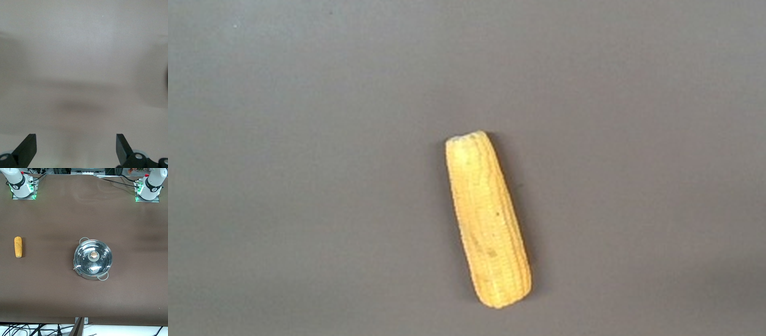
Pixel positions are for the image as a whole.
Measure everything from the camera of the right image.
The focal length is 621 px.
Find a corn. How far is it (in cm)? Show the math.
Pixel: (490, 219)
Edge pixels: (464, 134), (509, 304)
Span in pixels = √((509 - 464)² + (304 - 134)²) = 176 px
True span ≈ 15.2 cm
Depth = focal length · true span / span in pixels = 621 · 15.2 / 176 = 53.6 cm
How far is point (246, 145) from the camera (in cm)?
55.9
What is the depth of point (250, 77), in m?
0.546
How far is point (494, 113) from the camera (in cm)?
55.0
